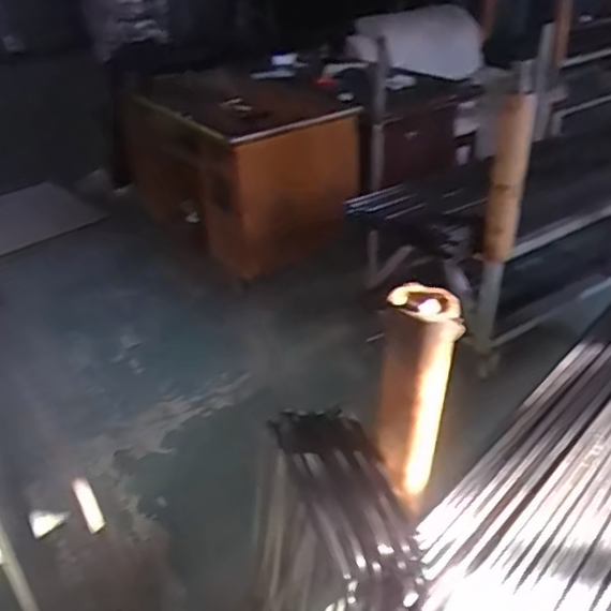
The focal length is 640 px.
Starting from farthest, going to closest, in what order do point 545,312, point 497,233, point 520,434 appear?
1. point 545,312
2. point 497,233
3. point 520,434

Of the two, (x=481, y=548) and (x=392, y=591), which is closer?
(x=392, y=591)

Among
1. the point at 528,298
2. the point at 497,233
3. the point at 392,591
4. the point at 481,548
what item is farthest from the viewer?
the point at 528,298

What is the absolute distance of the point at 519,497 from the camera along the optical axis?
103.5 centimetres

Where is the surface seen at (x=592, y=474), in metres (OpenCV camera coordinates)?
(0.484, 0.285, 1.074)

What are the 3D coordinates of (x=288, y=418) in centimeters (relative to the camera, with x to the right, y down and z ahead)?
(-2.7, 18.5, 104.0)

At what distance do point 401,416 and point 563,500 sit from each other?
346 mm

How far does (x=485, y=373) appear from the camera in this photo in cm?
235.9

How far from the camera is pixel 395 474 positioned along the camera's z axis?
3.090 ft

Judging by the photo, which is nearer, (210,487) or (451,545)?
(451,545)

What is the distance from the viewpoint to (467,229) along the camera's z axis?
6.720 feet

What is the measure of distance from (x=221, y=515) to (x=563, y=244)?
172.3cm

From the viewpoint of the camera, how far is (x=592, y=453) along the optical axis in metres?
1.11

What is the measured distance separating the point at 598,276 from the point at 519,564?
200.4 cm

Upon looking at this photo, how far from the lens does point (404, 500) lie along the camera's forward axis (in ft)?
3.16

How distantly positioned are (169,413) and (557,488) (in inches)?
57.58

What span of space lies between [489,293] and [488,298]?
0.05 metres

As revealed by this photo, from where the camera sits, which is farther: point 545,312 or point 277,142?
point 277,142

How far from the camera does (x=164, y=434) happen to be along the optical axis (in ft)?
6.97

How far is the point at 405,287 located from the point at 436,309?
0.186 feet

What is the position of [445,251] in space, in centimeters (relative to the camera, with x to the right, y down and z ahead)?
(44.7, -17.3, 203.2)

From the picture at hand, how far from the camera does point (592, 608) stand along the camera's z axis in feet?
2.91

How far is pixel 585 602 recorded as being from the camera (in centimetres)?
89.2
